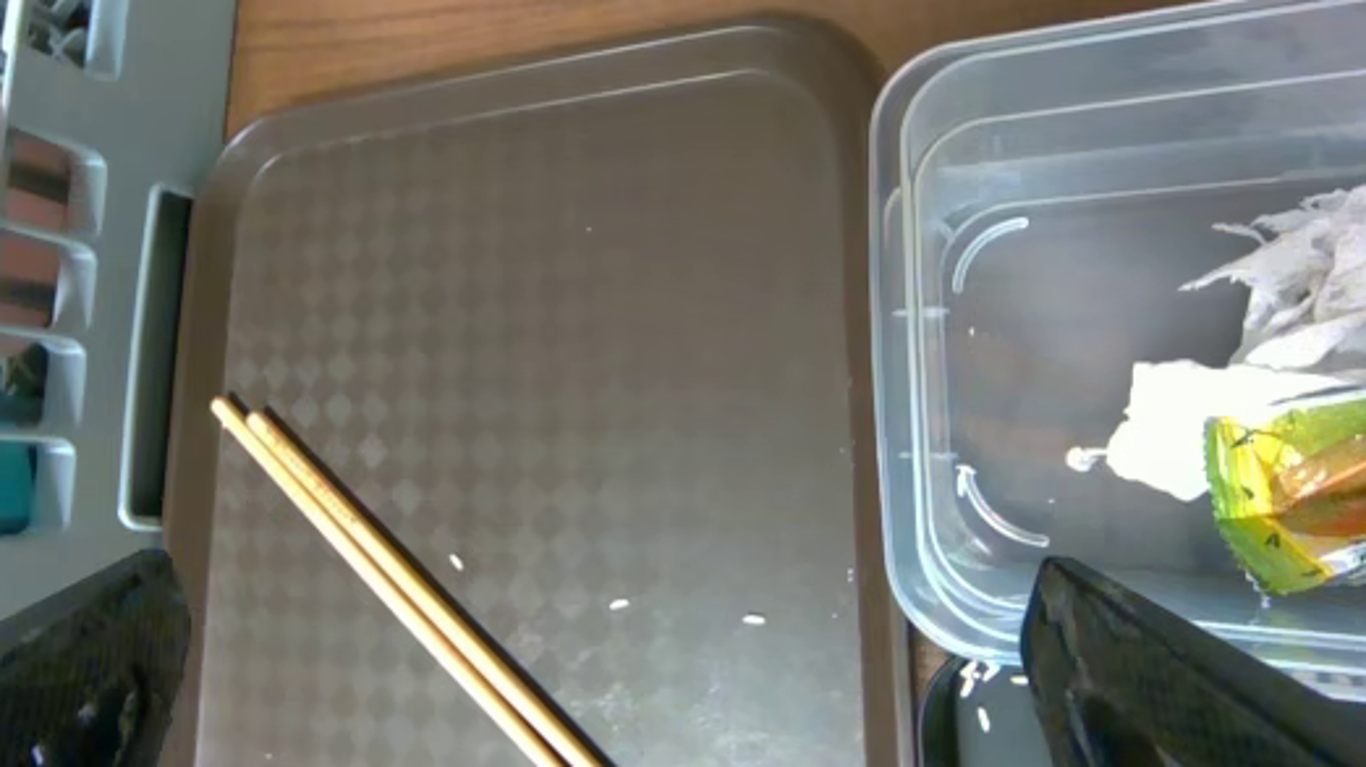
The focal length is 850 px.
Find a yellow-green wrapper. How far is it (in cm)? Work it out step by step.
Location: (1322, 480)
Opposite edges: (1316, 401), (1348, 579)
Span in pixels = √((1348 - 1316)² + (579 - 401)²) = 181 px
Real span ≈ 4.4 cm
Depth = focal length × real span / span in pixels = 850 × 4.4 / 181 = 20.7 cm
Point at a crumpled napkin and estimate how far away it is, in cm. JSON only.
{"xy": [1309, 270], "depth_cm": 22.2}
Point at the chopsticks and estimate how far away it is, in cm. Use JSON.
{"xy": [420, 611], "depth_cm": 32.6}
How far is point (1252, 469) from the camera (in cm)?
21.7
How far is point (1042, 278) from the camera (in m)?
0.262
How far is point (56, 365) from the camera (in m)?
0.337
